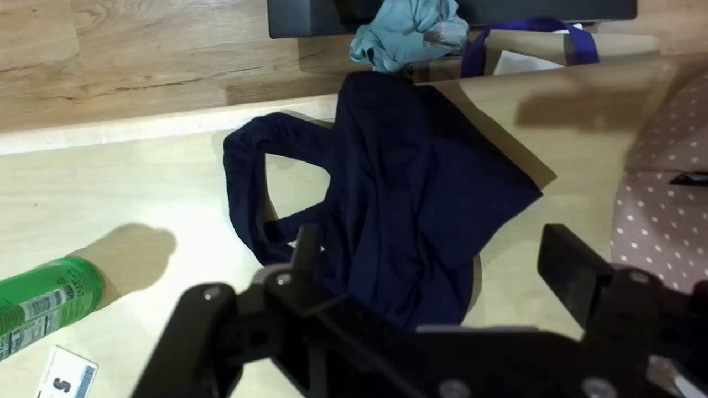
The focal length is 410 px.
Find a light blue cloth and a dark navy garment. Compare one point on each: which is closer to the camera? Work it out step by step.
Light blue cloth: pixel (412, 35), depth ≈ 61.5 cm
Dark navy garment: pixel (386, 193), depth ≈ 34.3 cm
Depths: 34.3 < 61.5
Closer to the camera: dark navy garment
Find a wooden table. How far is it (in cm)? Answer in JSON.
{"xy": [182, 182], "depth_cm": 42.3}
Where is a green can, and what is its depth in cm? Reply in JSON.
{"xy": [50, 298], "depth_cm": 36.1}
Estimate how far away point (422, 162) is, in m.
0.34
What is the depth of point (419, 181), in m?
0.34
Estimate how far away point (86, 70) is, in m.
0.90
